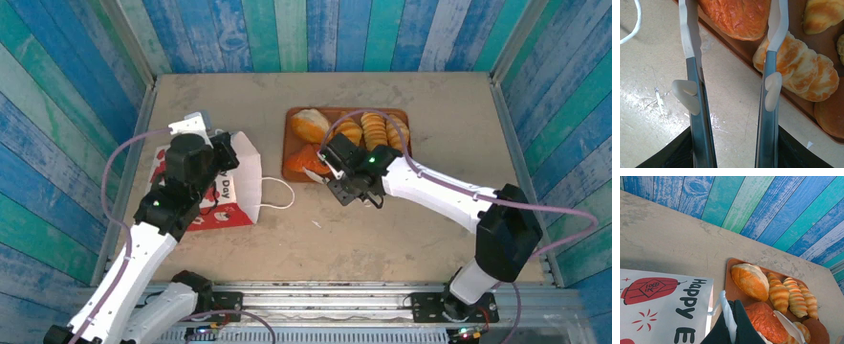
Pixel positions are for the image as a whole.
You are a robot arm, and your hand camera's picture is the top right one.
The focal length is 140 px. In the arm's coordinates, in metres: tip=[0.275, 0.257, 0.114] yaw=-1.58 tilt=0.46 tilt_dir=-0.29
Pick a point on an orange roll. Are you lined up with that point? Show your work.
Orange roll: at (735, 15)
Spot straight below the gripper: (724, 102)
Gap right in the image: about 0.005 m
Gap up in the image: about 0.088 m
Image right, in the arm's axes = (cos(yaw), sin(yaw)) = (cos(-1.58), sin(-1.58)) = (-0.009, -1.000)
Image up, in the arm's axes = (-sin(yaw), cos(yaw)) = (1.000, -0.009)
Move = gap right * image right + gap up * image up = 0.005 * (-0.009, -1.000) + 0.088 * (1.000, -0.009) = (0.088, -0.006) m
New position = tip + move = (0.275, 0.257) + (0.088, -0.006) = (0.363, 0.251) m
Length of the move = sqrt(0.088^2 + (-0.006)^2) = 0.088 m
Lined up (within 0.02 m)? 0.088 >= 0.02, so no
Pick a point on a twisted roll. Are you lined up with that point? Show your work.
Twisted roll: at (803, 71)
Spot straight below the gripper: (724, 102)
Gap right in the image: about 0.092 m
Gap up in the image: about 0.043 m
Image right, in the arm's axes = (cos(yaw), sin(yaw)) = (cos(-1.58), sin(-1.58)) = (-0.009, -1.000)
Image up, in the arm's axes = (-sin(yaw), cos(yaw)) = (1.000, -0.009)
Move = gap right * image right + gap up * image up = 0.092 * (-0.009, -1.000) + 0.043 * (1.000, -0.009) = (0.042, -0.092) m
New position = tip + move = (0.275, 0.257) + (0.042, -0.092) = (0.317, 0.165) m
Length of the move = sqrt(0.042^2 + (-0.092)^2) = 0.101 m
Lined up (within 0.02 m)? 0.101 >= 0.02, so no
